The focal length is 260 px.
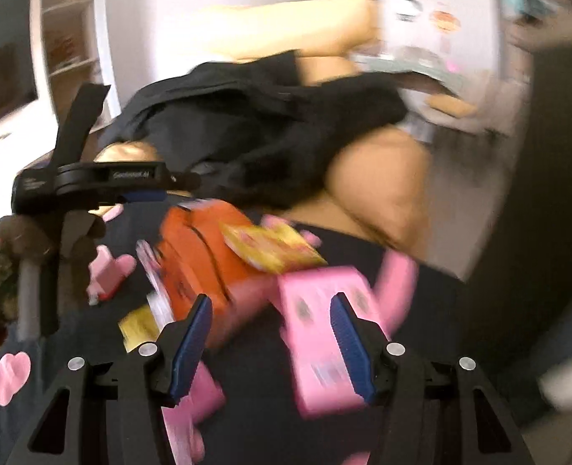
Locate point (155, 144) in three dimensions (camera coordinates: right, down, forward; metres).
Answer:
(-0.265, -0.182, 0.461)

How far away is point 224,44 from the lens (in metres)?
0.720

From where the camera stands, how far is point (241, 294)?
204mm

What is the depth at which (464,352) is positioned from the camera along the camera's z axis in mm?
200

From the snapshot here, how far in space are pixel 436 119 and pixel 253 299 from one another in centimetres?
184.6

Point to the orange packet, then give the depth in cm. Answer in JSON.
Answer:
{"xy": [195, 246], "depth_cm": 22.8}

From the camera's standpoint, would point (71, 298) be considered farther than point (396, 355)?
Yes

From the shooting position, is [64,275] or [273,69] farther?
[273,69]

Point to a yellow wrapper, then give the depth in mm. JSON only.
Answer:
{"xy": [270, 246], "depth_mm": 235}

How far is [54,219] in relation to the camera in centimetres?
13.4

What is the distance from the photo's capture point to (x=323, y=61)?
2.237 ft

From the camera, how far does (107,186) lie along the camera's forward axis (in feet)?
0.472

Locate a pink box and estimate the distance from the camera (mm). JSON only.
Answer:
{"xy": [312, 330], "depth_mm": 180}

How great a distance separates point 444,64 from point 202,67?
2.268 meters

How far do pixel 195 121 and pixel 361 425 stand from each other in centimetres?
51.4

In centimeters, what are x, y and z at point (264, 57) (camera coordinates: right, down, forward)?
(-5.7, -53.6, 65.8)

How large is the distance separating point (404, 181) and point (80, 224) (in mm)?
356

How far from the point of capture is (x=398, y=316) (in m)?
0.239

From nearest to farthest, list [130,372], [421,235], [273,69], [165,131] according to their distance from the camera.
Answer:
[130,372], [421,235], [165,131], [273,69]

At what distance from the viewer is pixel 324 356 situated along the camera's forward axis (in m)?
0.165
